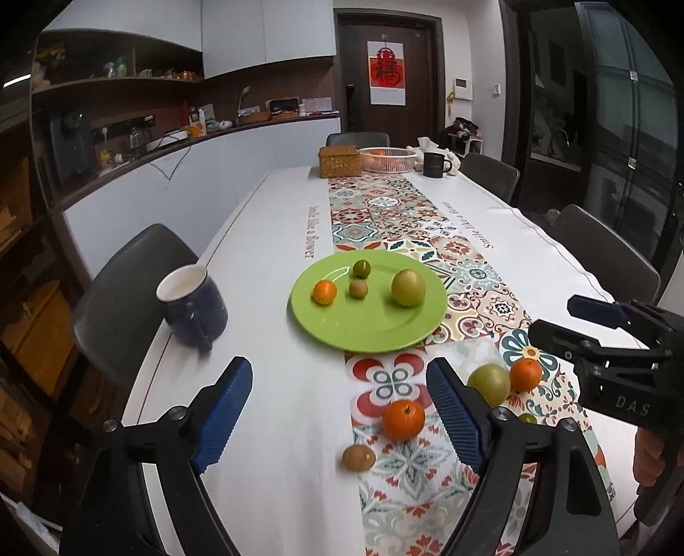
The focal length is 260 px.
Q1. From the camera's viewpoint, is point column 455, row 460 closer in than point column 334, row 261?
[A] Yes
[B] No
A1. A

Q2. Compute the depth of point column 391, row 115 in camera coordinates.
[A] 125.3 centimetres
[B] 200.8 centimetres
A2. B

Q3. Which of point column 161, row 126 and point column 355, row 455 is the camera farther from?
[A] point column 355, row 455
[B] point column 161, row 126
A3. B

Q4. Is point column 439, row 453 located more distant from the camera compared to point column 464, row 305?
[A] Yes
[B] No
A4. B

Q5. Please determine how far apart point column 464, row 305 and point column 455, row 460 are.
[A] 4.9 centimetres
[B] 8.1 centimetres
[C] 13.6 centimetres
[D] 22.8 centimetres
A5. D

